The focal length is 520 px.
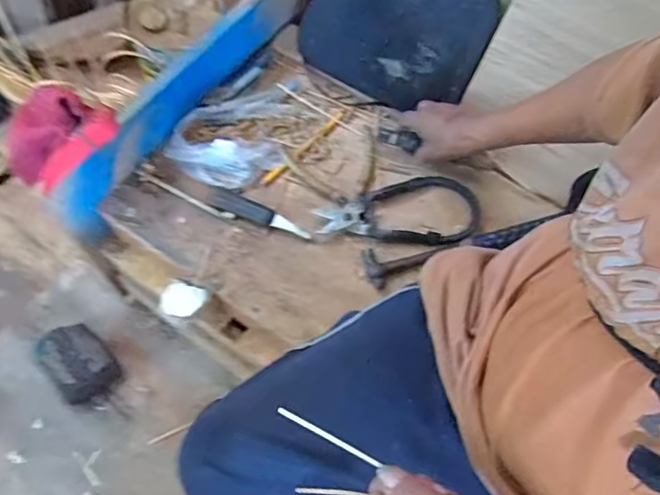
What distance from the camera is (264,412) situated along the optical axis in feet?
1.60

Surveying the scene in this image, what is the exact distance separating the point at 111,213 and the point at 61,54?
0.59 m

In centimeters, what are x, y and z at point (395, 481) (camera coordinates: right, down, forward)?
(4.8, 17.0, 37.6)

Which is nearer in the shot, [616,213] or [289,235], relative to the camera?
[616,213]

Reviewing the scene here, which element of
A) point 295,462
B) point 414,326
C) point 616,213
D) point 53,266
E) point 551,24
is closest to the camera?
point 616,213

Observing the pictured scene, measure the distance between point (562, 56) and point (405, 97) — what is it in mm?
201

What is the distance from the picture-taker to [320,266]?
0.64 metres

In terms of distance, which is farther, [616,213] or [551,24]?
[551,24]

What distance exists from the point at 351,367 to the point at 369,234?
197 millimetres

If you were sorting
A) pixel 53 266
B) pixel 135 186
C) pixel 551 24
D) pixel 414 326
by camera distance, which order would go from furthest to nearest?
pixel 53 266 > pixel 135 186 > pixel 551 24 > pixel 414 326

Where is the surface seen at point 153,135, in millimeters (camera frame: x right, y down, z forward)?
(-229, -145, 672)

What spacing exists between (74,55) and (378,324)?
0.88 m

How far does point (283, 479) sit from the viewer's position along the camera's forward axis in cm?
45.7

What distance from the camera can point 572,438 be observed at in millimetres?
334

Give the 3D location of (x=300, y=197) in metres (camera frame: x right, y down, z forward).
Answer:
(-0.038, -0.064, 0.672)

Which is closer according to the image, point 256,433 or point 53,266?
point 256,433

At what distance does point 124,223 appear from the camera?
0.64 m

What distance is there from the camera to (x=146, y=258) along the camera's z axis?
0.68 meters

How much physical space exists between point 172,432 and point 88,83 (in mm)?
689

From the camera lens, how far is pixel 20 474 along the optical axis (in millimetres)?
771

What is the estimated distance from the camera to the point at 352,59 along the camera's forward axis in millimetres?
695

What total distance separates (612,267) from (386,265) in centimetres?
36.8

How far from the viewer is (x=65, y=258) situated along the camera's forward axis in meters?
0.93
